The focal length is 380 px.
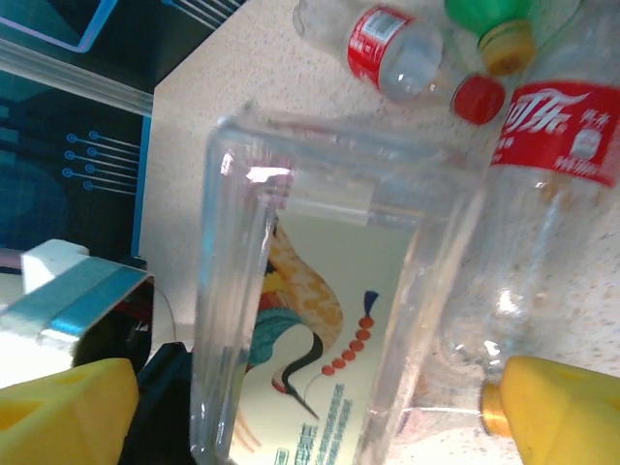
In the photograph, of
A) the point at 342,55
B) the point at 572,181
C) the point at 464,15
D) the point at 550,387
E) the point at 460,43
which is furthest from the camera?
the point at 342,55

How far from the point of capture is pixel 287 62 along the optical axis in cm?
46.7

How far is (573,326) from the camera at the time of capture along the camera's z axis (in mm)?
221

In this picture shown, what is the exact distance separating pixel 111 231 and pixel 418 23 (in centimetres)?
74.6

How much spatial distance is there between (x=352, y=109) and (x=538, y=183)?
0.22 metres

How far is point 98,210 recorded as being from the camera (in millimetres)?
789

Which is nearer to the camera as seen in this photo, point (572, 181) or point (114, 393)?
point (114, 393)

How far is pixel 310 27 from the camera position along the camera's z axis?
1.184ft

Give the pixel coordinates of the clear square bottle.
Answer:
[310,320]

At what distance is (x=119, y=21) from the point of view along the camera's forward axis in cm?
62.7

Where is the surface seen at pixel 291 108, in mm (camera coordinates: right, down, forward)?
(-24, -153, 450)

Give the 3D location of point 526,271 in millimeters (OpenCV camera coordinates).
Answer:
(139, 23, 244)

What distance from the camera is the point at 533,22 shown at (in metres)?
0.26

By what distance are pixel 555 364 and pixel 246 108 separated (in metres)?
0.51

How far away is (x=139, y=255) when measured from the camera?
0.76 metres

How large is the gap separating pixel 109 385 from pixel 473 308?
0.797 feet

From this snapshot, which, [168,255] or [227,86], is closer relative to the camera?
[227,86]

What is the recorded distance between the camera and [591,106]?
0.595 feet
